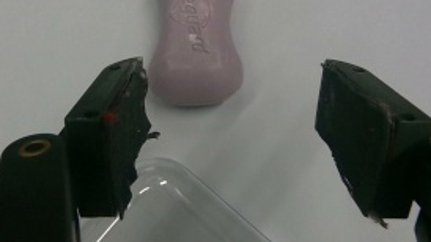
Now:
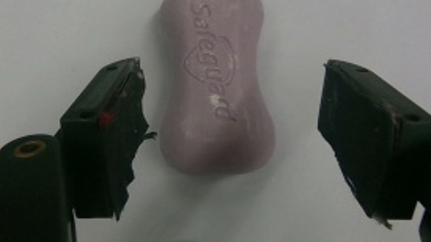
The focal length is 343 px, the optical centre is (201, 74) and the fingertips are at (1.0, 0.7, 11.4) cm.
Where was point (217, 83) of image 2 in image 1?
[195, 25]
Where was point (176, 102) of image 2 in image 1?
[162, 42]
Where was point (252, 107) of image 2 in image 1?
[223, 45]
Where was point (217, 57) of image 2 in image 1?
[196, 7]
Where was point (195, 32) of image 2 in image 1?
out of view
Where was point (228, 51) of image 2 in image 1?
[205, 3]
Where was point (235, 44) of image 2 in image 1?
out of view
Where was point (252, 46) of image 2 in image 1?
[226, 2]
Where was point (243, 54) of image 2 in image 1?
[217, 6]
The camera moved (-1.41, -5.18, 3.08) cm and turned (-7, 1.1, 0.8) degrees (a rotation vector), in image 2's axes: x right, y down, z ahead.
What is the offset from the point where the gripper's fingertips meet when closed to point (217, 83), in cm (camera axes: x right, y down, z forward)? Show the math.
Match in image 1: (195, 25)
Lens distortion: small
With the camera's turn undone = (195, 25) rotated by (7, -1.1, -0.8) degrees = (187, -19)
Parallax in y = -19 − 83 = -102 px
Pixels from centre = -19 − 74 = -93 px
Depth = (focal length × move down − pixels from centre × move ahead) / parallax = (343 × (-5.18) − (-93) × 3.08) / (-102) = (-1776.74 − (-286.44)) / (-102) = -1490.3 / (-102) = 14.6 cm
Right of the camera = (x − centre x) × depth / focal length = (217 − 201) × 14.6 / 343 = 0.7 cm
Down from the camera = (y − centre y) × depth / focal length = (83 − 74) × 14.6 / 343 = 0.4 cm
Offset = (right, down, depth) − fingertips = (0.7, 0.4, 14.6) − (1.0, 0.7, 11.4) = (-0.3, -0.3, 3.2) cm
Between the fingers? no
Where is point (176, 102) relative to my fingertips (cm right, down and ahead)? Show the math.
Match in image 1: (162, 42)
Lens distortion: small
With the camera's turn undone = (162, 42) rotated by (7, -1.1, -0.8) degrees = (154, 0)
Parallax in y = 0 − 102 = -102 px
Pixels from centre = 0 − 74 = -74 px
Depth = (focal length × move down − pixels from centre × move ahead) / parallax = (343 × (-5.18) − (-74) × 3.08) / (-102) = (-1776.74 − (-227.92)) / (-102) = -1548.82 / (-102) = 15.2 cm
Right of the camera = (x − centre x) × depth / focal length = (176 − 201) × 15.2 / 343 = -1.1 cm
Down from the camera = (y − centre y) × depth / focal length = (102 − 74) × 15.2 / 343 = 1.2 cm
Offset = (right, down, depth) − fingertips = (-1.1, 1.2, 15.2) − (1.0, 0.7, 11.4) = (-2.1, 0.5, 3.8) cm
Between the fingers? no
